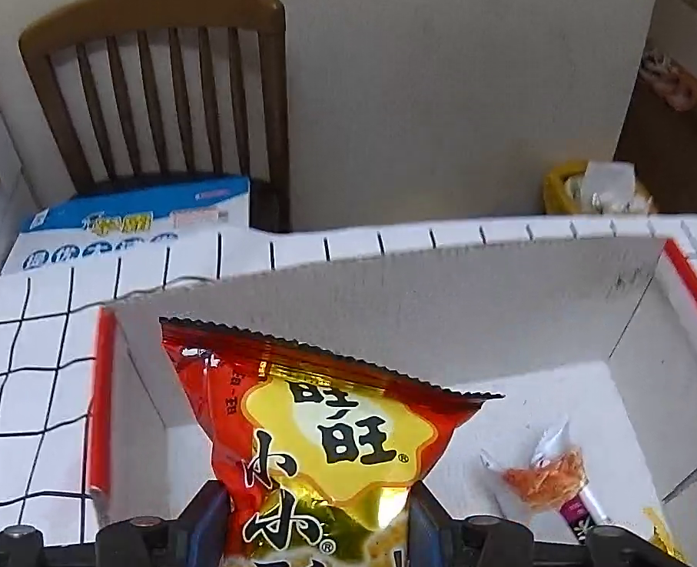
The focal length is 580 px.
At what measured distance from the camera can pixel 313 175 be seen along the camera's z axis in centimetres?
114.4

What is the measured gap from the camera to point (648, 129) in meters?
1.972

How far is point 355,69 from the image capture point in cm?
99.4

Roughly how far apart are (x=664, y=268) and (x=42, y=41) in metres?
0.918

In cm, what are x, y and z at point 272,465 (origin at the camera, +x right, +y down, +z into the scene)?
(-1.7, 4.0, 12.2)

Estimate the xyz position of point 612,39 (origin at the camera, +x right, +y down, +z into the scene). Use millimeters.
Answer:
(541, -511, 1017)

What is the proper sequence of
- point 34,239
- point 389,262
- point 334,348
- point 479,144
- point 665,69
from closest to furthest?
point 389,262 → point 334,348 → point 34,239 → point 479,144 → point 665,69

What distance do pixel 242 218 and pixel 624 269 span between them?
66.6 cm

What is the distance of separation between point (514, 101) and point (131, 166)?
758 millimetres

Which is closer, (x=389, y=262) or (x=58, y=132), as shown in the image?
(x=389, y=262)

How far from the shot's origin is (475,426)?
0.305 m

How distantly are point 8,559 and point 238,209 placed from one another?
0.836 meters

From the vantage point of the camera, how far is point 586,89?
1102mm

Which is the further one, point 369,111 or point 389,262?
point 369,111

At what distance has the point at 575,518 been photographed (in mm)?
219

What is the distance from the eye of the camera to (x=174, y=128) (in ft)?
3.181

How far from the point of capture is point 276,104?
2.865 feet

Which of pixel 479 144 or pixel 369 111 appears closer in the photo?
pixel 369 111

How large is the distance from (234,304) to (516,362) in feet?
0.543

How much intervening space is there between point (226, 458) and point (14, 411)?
0.844 feet

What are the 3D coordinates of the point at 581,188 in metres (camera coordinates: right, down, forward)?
(0.496, -0.213, 1.152)

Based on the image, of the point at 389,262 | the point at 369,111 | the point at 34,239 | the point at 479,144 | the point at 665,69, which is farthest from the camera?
the point at 665,69

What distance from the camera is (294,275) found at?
242 mm
